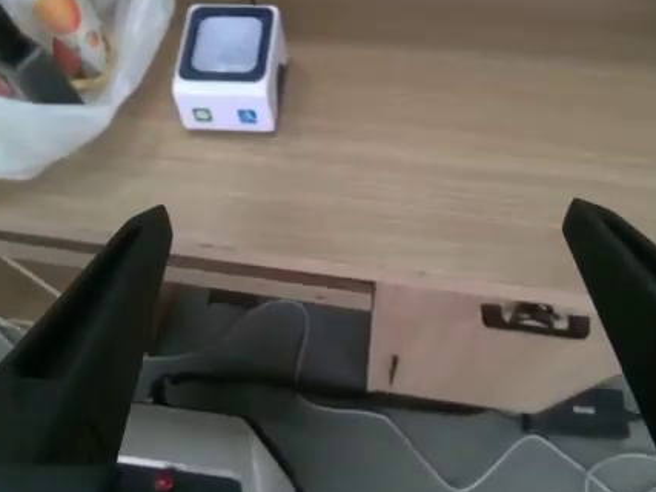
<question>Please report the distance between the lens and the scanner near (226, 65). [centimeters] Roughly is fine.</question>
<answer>48</answer>
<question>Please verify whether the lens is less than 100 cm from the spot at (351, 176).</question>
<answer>yes</answer>
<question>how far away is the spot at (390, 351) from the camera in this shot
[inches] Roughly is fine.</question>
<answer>28</answer>
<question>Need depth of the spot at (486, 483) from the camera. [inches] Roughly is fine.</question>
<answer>40</answer>
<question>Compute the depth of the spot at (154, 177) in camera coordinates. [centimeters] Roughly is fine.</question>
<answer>49</answer>
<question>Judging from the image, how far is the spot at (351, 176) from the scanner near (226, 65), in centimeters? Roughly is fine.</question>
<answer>16</answer>
